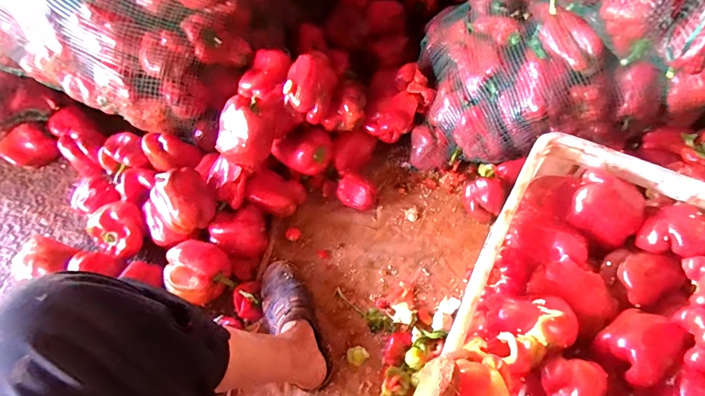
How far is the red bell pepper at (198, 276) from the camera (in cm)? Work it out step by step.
Opposite edges: (163, 271), (232, 271)
Actual size ≈ 12.8 cm
Apparent size = 232 - 163 = 69 px
Focal length ≈ 400 px
Distance = focal length · actual size / apparent size = 400 · 12.8 / 69 = 74.2 cm
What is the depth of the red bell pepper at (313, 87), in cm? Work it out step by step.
Opposite edges: (321, 52), (300, 115)
Actual size ≈ 12.1 cm
Apparent size = √((321 - 300)² + (115 - 52)²) = 66 px
Distance = focal length · actual size / apparent size = 400 · 12.1 / 66 = 73.3 cm
